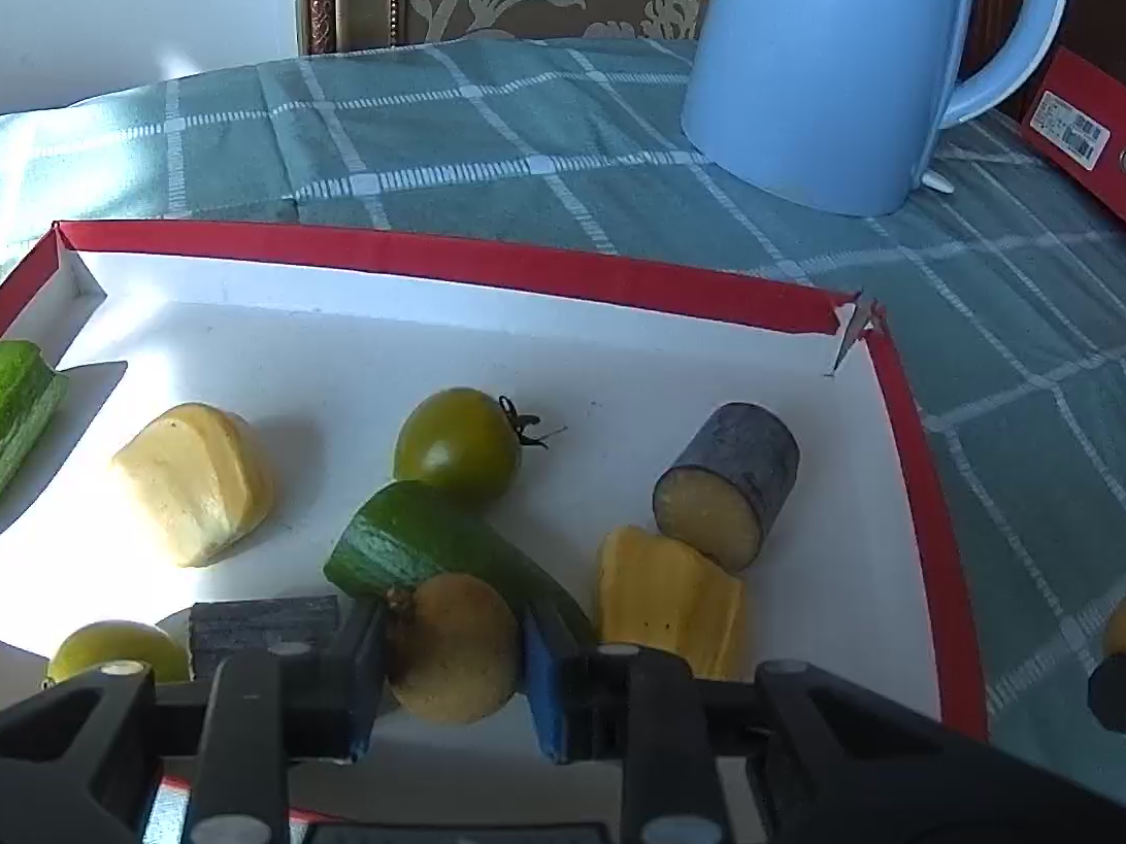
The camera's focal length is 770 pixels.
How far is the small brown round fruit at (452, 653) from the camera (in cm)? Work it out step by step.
Real size ≈ 2.9 cm
Edges: (452, 573), (452, 723)
Apparent size = 723 − 573 = 150 px
Distance from the camera = focal length × real size ÷ apparent size = 770 × 2.9 ÷ 150 = 14.9 cm
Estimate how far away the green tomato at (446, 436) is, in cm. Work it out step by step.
Real size ≈ 3.3 cm
Edges: (403, 422), (519, 460)
Apparent size = √((519 − 403)² + (460 − 422)²) = 122 px
Distance from the camera = focal length × real size ÷ apparent size = 770 × 3.3 ÷ 122 = 20.8 cm
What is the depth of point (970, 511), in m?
0.24
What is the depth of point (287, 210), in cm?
33.0
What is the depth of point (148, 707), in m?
0.09
